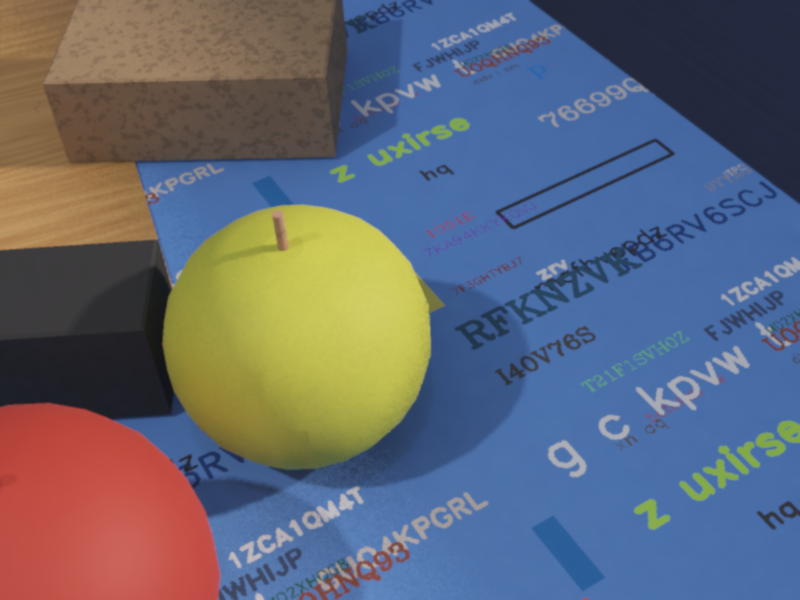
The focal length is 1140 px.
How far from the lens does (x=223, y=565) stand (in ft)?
0.880

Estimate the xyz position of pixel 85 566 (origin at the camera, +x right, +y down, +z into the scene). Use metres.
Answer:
(-0.055, 0.046, 0.198)

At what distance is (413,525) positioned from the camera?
0.273 m

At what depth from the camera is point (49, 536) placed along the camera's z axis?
0.198 m

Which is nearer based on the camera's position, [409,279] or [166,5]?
[409,279]

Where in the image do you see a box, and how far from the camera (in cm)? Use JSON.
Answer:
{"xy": [199, 80], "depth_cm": 34.8}

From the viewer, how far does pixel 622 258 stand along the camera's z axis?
0.332 meters

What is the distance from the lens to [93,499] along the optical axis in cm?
20.5

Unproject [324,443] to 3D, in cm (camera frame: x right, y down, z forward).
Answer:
(-1.7, 3.2, 25.7)

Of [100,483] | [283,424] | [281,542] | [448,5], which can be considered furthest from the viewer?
[448,5]

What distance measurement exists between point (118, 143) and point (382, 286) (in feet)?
0.488

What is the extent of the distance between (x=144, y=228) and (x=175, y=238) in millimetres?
11

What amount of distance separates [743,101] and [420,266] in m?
0.458

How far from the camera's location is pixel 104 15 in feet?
1.232

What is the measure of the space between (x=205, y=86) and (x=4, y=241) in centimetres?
7.8

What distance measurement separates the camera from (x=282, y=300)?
24.7cm

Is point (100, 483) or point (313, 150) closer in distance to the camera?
point (100, 483)

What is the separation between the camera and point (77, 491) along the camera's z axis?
0.205 m
